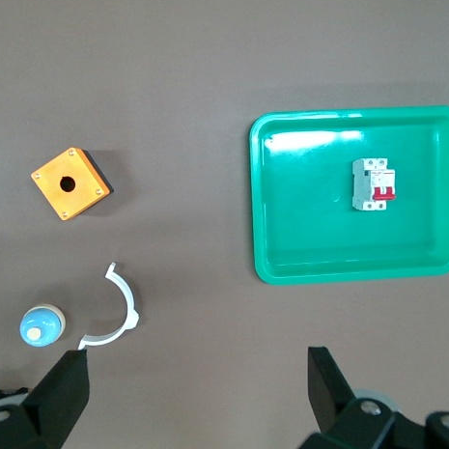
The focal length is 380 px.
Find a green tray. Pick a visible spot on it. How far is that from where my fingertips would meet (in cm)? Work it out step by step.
Where the fingertips would meet: pixel (197, 354), depth ≈ 16.4 cm
Green tray: pixel (313, 238), depth ≈ 60.7 cm
Forward = object depth − fingertip depth = 60.7 − 16.4 = 44.3 cm
Right of the fingertips ≈ 15.8 cm
Down from the fingertips ≈ -2.7 cm
Total distance = √(forward² + right² + down²) = √(44.3² + 15.8² + (-2.7)²) = 47.1 cm
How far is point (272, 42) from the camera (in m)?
0.567
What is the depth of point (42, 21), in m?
0.548
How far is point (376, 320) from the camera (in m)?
0.630
